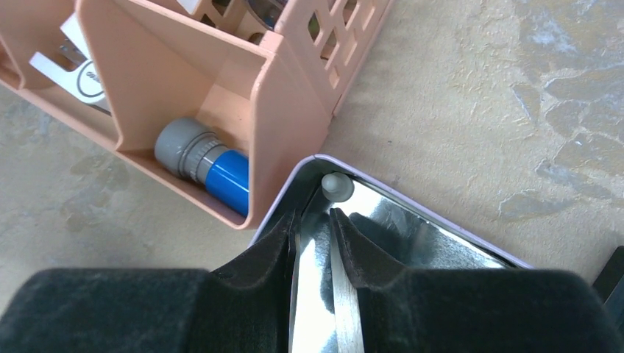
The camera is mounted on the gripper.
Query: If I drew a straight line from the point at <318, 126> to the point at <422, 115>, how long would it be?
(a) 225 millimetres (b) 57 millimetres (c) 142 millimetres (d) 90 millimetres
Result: (b) 57 millimetres
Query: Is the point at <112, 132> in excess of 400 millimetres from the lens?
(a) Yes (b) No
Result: (b) No
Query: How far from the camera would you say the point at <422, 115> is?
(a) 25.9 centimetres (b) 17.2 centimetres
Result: (b) 17.2 centimetres
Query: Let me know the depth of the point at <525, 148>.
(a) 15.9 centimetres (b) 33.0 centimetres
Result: (a) 15.9 centimetres
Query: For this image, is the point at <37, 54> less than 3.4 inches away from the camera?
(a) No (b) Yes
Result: (a) No
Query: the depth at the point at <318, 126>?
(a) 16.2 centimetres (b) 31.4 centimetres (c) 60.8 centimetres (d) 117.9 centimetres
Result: (a) 16.2 centimetres
